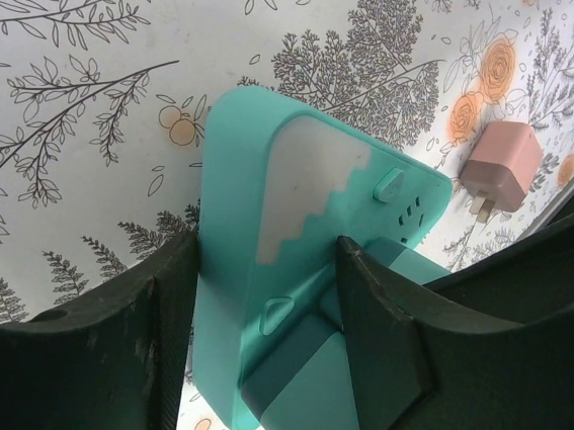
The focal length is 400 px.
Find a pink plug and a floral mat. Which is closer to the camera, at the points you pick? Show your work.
Pink plug: at (498, 163), depth ≈ 23.6 cm
Floral mat: at (63, 70), depth ≈ 12.2 cm
Compare the depths: 12.2 < 23.6
Closer to the camera: floral mat
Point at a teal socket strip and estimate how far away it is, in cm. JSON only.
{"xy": [296, 181], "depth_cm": 12.4}
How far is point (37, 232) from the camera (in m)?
0.129
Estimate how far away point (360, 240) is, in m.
0.166
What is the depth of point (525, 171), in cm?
24.6
